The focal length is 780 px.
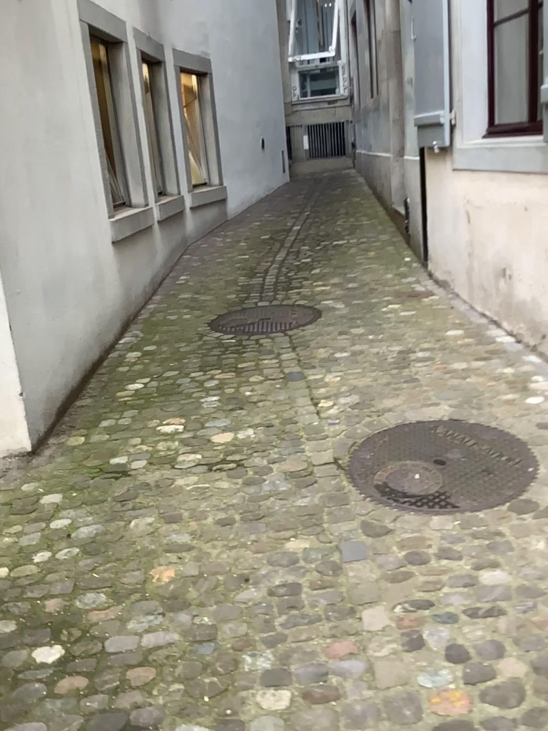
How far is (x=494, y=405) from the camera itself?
3.48m

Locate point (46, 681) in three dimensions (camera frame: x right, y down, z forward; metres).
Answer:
(-0.63, 0.87, 2.15)

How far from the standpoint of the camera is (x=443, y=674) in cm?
202

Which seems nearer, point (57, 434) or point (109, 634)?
point (109, 634)

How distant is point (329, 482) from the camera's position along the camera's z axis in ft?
9.87

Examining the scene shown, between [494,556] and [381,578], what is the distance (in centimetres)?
37

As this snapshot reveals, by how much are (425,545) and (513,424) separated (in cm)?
96

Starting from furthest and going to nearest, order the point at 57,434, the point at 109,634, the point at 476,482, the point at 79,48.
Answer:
1. the point at 79,48
2. the point at 57,434
3. the point at 476,482
4. the point at 109,634

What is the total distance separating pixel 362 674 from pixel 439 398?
1.78 metres

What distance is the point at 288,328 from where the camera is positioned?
479cm

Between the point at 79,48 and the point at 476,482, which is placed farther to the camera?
the point at 79,48

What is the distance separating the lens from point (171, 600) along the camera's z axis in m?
2.43

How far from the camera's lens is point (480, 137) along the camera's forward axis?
4.55 metres

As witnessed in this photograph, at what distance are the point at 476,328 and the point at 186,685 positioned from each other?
2962 mm

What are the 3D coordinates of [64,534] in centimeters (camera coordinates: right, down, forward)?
(-76, 62, 285)

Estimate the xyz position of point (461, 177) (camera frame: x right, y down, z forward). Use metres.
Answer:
(1.14, -1.14, 4.74)

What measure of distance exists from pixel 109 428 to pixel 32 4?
6.92ft

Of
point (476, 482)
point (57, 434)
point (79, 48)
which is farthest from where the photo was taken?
point (79, 48)

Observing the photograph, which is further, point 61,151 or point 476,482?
point 61,151

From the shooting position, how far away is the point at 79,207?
4.43 metres

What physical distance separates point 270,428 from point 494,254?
1737 millimetres

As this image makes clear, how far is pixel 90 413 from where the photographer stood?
390 cm

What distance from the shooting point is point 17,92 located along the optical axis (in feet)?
11.7
